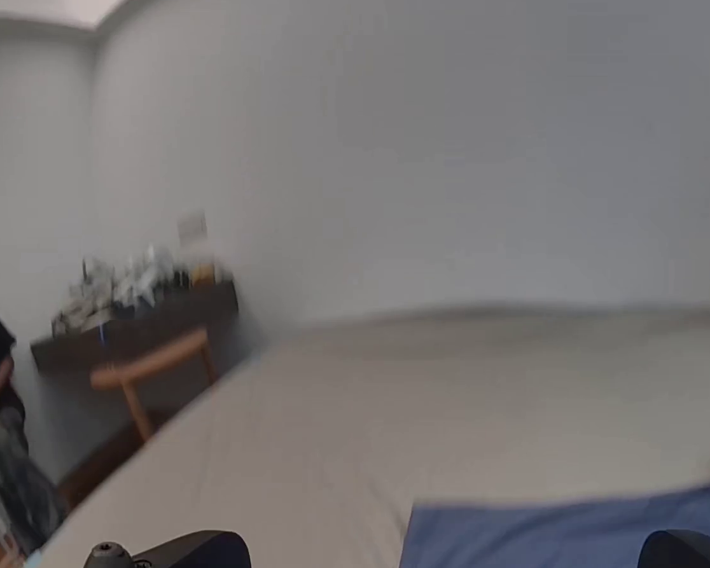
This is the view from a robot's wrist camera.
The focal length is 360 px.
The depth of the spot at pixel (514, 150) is 1.1m.
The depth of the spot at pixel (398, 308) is 1.3m.
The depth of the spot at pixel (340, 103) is 1.3m.
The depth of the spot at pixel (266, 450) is 0.6m.
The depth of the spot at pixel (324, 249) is 1.4m.
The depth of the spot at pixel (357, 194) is 1.3m.
